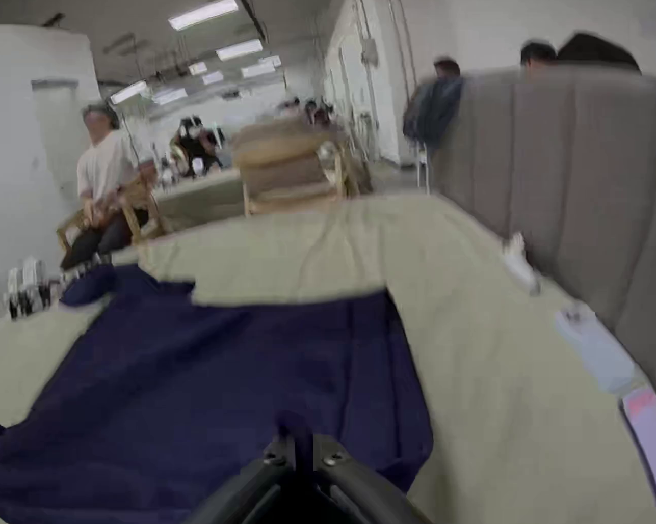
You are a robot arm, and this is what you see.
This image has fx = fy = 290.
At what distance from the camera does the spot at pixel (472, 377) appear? From the lens, the spot at pixel (472, 377) is about 29.1cm away.
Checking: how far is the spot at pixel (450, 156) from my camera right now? The picture puts the spot at pixel (450, 156) at a depth of 74.0cm.
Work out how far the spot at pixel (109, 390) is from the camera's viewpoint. The scene depth at the spot at pixel (109, 390) is 31.2cm.
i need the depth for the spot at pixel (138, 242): The spot at pixel (138, 242) has a depth from the camera of 118.5cm.
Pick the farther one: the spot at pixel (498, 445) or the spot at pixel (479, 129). Ranking the spot at pixel (498, 445) and the spot at pixel (479, 129) by depth, the farther comes out as the spot at pixel (479, 129).
